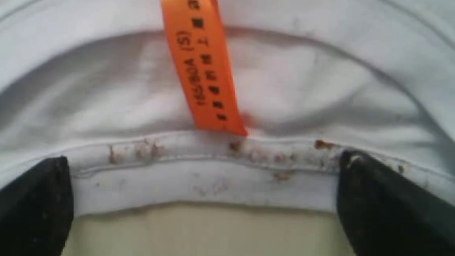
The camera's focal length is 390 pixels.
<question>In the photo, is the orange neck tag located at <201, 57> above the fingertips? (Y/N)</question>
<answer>Y.</answer>
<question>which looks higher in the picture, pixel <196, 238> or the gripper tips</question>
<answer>The gripper tips.</answer>
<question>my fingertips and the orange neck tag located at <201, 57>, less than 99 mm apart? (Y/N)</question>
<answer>Y.</answer>
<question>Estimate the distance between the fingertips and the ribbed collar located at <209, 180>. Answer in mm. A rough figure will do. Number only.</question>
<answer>5</answer>
